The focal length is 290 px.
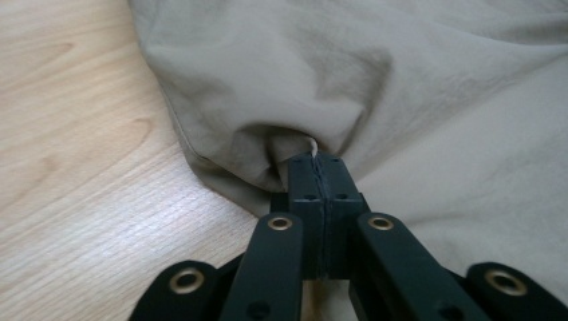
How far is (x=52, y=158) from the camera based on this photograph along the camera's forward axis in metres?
0.123

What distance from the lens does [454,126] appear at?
13.4 centimetres

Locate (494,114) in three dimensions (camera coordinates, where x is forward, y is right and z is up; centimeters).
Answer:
(14.3, 10.4, 2.3)

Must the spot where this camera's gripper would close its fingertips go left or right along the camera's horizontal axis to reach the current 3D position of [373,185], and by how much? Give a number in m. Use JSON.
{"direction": "right", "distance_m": 0.024}

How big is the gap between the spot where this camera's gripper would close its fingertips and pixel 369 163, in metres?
0.025

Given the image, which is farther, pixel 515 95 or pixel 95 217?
pixel 515 95

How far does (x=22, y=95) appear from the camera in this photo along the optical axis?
0.135m

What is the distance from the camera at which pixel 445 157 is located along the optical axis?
123mm

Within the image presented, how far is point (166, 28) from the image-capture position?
13.4 centimetres

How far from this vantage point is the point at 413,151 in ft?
0.401

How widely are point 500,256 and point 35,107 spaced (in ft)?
0.653

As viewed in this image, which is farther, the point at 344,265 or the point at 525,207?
the point at 525,207

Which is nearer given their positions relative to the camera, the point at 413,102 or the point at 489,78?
the point at 413,102

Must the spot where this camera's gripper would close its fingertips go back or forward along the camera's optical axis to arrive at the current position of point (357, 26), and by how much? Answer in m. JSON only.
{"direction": "forward", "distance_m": 0.037}

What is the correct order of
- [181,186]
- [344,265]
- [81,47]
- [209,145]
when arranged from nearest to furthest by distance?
[344,265]
[209,145]
[181,186]
[81,47]

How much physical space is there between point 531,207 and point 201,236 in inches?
5.08

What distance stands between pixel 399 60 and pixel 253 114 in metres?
0.082

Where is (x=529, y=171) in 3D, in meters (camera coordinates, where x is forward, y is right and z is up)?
(0.124, 0.105, -0.005)

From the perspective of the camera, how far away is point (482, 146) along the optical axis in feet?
0.425

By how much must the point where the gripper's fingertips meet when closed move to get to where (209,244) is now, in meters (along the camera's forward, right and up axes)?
(0.000, -0.039, -0.025)

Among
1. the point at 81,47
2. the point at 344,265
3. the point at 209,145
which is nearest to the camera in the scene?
the point at 344,265

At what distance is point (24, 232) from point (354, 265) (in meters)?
0.123

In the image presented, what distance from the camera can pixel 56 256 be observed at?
108mm

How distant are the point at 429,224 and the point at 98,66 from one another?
166mm

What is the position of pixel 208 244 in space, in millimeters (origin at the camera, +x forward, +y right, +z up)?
(114, -30, -33)

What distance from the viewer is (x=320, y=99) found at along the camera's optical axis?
0.122 meters

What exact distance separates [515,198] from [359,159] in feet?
0.210
